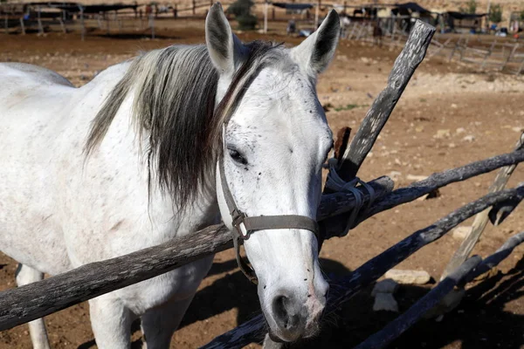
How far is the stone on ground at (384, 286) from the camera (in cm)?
475.2
